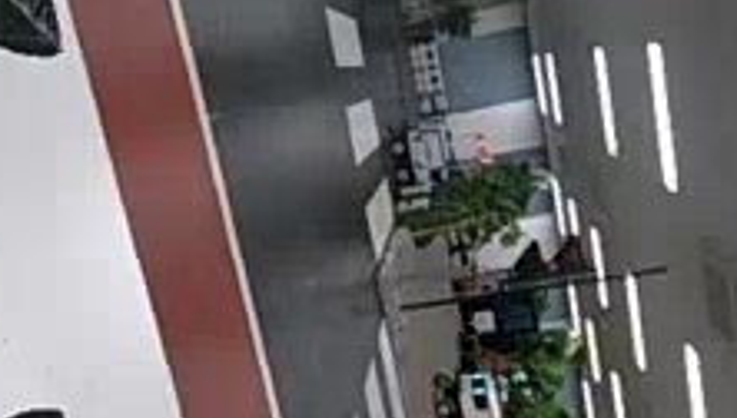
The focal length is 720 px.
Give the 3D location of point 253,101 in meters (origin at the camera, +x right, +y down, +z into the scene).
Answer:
(-0.664, -0.620, 4.161)

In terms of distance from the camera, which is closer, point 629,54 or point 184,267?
point 184,267

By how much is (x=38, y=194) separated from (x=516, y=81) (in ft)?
45.15

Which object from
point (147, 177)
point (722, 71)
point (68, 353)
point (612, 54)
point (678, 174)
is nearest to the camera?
point (68, 353)

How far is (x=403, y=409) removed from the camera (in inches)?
266.38

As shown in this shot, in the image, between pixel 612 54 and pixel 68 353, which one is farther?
pixel 612 54

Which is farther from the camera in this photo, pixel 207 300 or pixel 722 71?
pixel 722 71

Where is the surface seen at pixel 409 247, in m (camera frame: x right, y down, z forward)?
(0.496, 0.469, 8.811)

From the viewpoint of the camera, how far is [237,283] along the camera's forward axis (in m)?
3.37

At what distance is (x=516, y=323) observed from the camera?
12.81 m

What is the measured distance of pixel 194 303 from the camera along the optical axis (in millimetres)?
2868

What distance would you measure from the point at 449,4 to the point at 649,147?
286.30 inches

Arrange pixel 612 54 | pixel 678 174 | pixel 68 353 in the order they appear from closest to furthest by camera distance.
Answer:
pixel 68 353 < pixel 678 174 < pixel 612 54

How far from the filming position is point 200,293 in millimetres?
2959

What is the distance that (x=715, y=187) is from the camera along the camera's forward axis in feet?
17.41

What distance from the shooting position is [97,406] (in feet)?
1.60

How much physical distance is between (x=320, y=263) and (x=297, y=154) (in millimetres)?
760

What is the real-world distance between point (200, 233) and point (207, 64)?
0.91 metres

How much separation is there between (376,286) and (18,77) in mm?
6334

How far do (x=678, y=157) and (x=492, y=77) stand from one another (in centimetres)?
792.1

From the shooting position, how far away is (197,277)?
9.731ft

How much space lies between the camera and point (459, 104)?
13.85m

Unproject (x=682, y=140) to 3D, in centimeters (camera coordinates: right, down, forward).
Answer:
(254.4, -55.1, 594.0)
